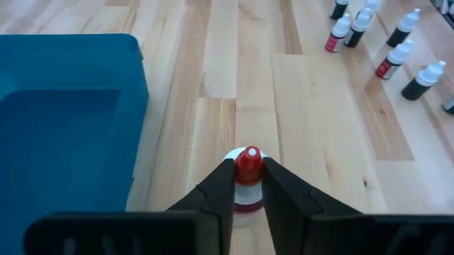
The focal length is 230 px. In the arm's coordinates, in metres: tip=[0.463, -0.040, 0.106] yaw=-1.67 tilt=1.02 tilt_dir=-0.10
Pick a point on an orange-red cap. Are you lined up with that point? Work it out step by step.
Orange-red cap: pixel (248, 161)
Where the gripper would land if lowered straight down: (249, 169)
Offset right in the picture ≈ -0.001 m
Offset up in the picture ≈ -0.002 m
Picture right, in the arm's axes = (cos(yaw), sin(yaw)) = (cos(-1.67), sin(-1.67)) = (-0.099, -0.995)
Picture up, in the arm's axes = (-sin(yaw), cos(yaw)) = (0.995, -0.099)
Move = offset right × picture right + offset up × picture up = -0.001 × (-0.099, -0.995) + (-0.002) × (0.995, -0.099) = (-0.002, 0.001) m
New position = tip + move = (0.463, -0.040) + (-0.002, 0.001) = (0.461, -0.039) m
Length of the move = √((-0.002)² + 0.001²) = 0.002 m
Lined up (within 0.02 m)? 0.002 < 0.02, so yes
